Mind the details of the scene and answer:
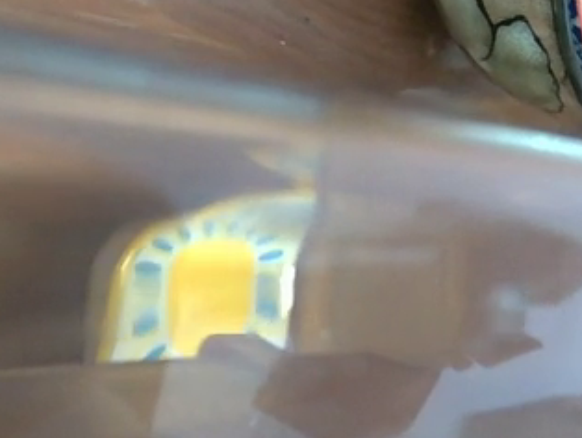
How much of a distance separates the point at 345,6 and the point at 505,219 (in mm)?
114

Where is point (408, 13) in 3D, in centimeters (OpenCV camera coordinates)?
(3.6, -6.3, 24.2)

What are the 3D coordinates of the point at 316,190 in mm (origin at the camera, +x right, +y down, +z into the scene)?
(7, -8, 221)

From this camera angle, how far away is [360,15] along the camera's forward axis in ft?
0.753

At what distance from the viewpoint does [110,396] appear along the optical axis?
0.193 metres

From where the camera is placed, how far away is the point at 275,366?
0.220m

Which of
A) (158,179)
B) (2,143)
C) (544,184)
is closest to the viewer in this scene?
(2,143)

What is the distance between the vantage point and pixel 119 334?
191mm

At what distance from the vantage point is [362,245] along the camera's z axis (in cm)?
23.8

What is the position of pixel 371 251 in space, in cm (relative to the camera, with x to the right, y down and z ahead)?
(2.6, 1.1, 24.3)

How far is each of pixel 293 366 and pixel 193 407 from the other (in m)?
0.036

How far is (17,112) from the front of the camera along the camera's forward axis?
0.165 m

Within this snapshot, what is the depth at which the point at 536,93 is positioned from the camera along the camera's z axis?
0.218 meters

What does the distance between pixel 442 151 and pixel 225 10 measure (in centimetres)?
10.2

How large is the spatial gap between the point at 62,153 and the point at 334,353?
4.31 inches

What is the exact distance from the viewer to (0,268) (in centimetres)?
16.9

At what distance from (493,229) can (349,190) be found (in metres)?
0.084

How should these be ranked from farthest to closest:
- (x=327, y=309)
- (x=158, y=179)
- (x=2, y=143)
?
(x=327, y=309), (x=158, y=179), (x=2, y=143)

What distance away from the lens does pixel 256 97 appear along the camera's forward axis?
210 millimetres

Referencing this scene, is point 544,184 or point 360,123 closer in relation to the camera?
point 360,123

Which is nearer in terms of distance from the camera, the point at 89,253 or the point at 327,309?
the point at 89,253

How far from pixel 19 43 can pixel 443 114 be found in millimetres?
153
